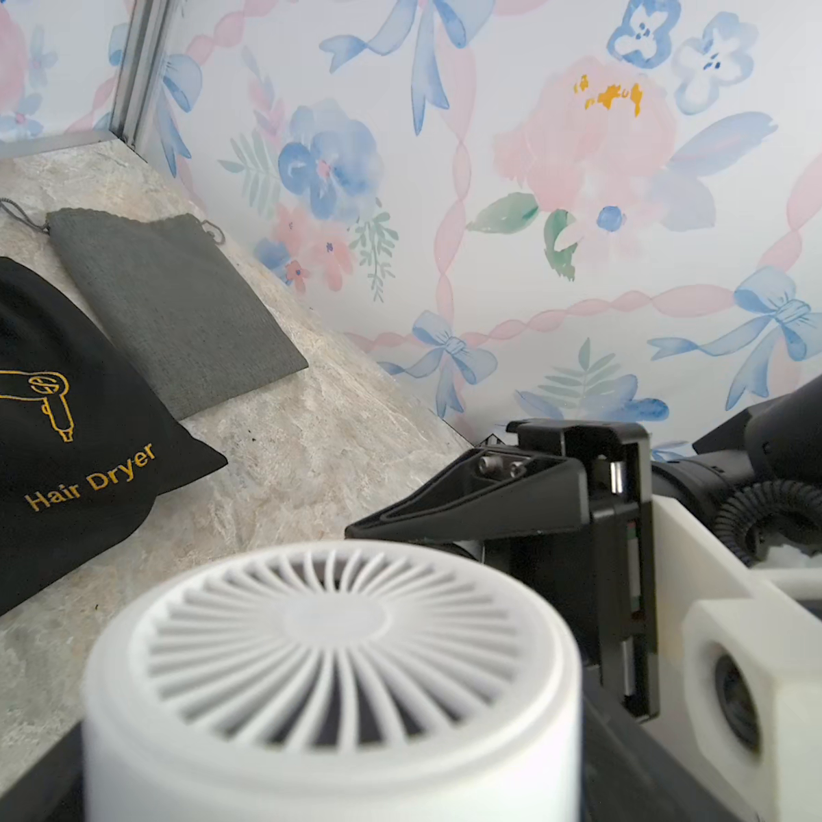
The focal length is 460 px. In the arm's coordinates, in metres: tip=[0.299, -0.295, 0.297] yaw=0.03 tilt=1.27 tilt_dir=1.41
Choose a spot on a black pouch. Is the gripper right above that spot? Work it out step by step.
Black pouch: at (22, 440)
Where the gripper would land: (106, 808)
Gap right in the picture: about -0.119 m
Gap up in the picture: about 0.161 m
Picture right, in the arm's axes = (cos(yaw), sin(yaw)) = (cos(0.03), sin(0.03)) = (1.000, 0.030)
Picture up, in the arm's axes = (-sin(yaw), cos(yaw)) = (-0.030, 1.000)
Move = gap right * picture right + gap up * picture up = -0.119 * (1.000, 0.030) + 0.161 * (-0.030, 1.000) = (-0.124, 0.157) m
New position = tip + move = (0.299, -0.295) + (-0.124, 0.157) = (0.175, -0.138) m
Distance to move = sqrt((-0.124)^2 + 0.157^2) = 0.200 m
Lined up (within 0.02 m)? 0.200 >= 0.02, so no
